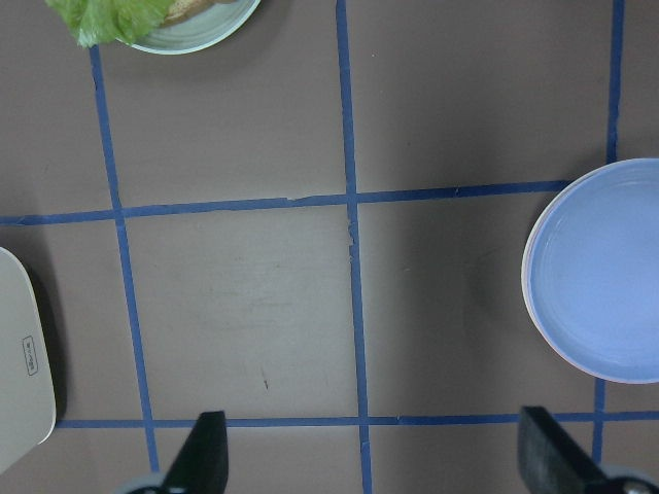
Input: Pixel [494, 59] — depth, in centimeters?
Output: 43.6cm
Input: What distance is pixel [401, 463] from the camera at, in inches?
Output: 20.6in
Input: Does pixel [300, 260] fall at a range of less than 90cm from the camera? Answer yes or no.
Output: yes
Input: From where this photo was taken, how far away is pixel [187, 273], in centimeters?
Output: 50.2cm
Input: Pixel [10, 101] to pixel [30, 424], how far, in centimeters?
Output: 33.2cm
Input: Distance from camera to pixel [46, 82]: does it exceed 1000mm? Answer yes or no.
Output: no
